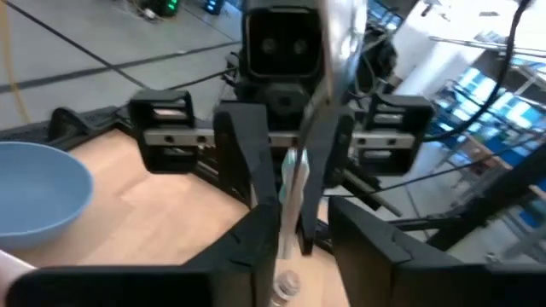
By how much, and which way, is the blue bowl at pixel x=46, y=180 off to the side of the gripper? Left by 33.0 centimetres.
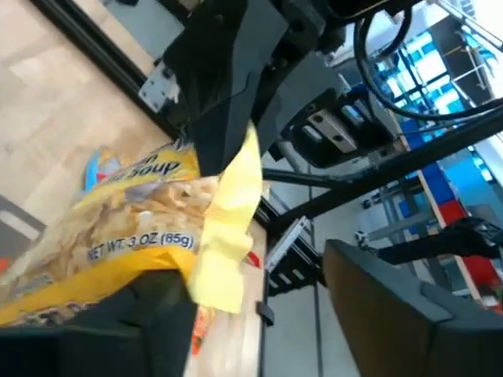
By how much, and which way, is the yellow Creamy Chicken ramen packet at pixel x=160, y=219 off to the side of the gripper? Left by 3.0 centimetres.
